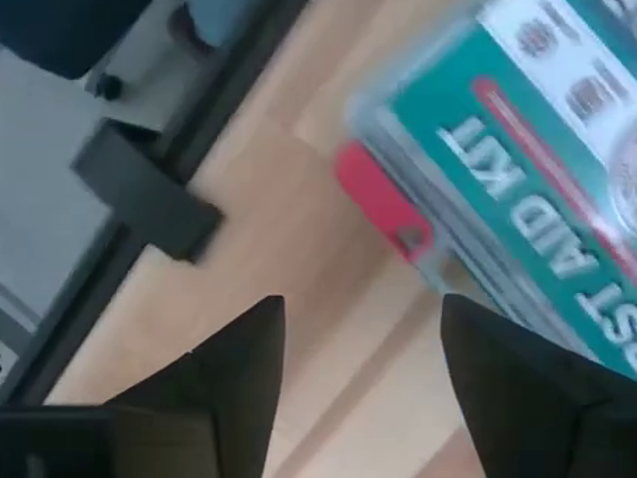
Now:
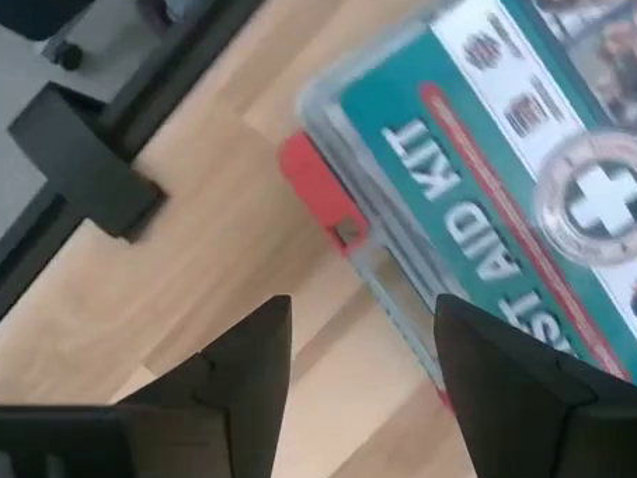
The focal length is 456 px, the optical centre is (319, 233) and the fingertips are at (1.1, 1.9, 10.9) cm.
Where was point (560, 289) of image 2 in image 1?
out of view
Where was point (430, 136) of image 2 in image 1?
[488, 132]
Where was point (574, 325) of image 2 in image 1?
out of view
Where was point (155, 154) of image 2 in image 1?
[208, 177]
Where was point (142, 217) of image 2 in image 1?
[202, 239]
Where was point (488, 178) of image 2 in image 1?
[554, 169]
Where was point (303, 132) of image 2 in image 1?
[356, 141]
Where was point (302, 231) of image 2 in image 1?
[362, 241]
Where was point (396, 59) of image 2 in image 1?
[445, 57]
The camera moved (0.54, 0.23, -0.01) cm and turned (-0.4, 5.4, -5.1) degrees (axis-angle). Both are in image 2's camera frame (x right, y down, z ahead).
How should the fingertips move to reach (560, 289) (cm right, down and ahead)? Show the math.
Match in image 1: out of view, so can't triangulate
Estimated depth ≈ 12.5 cm
Right of the camera = (x − centre x) × depth / focal length = (560 − 319) × 12.5 / 456 = 6.6 cm
Down from the camera = (y − centre y) × depth / focal length = (289 − 233) × 12.5 / 456 = 1.5 cm
From the fingertips = (right, down, depth) − fingertips = (6.6, 1.5, 12.5) − (1.1, 1.9, 10.9) = (5.5, -0.4, 1.6) cm
Between the fingers? no
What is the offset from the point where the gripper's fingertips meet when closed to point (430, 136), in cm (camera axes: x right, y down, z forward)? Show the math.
Match in image 1: (488, 132)
Lens distortion: small
Corrected for the turn = (488, 132) rotated by (0.4, -5.4, 5.1) degrees = (449, 145)
Disparity in x = 449 − 430 = 19 px
Pixels from centre = 449 − 319 = 130 px
Depth = (focal length × move right − pixels from centre × move ahead) / disparity = (456 × 0.54 − 130 × (-0.01)) / 19 = (246.24 − (-1.3)) / 19 = 247.54 / 19 = 13.0 cm
Right of the camera = (x − centre x) × depth / focal length = (430 − 319) × 13.0 / 456 = 3.2 cm
Down from the camera = (y − centre y) × depth / focal length = (136 − 233) × 13.0 / 456 = -2.8 cm
From the fingertips = (right, down, depth) − fingertips = (3.2, -2.8, 13.0) − (1.1, 1.9, 10.9) = (2.1, -4.7, 2.1) cm
Between the fingers? no
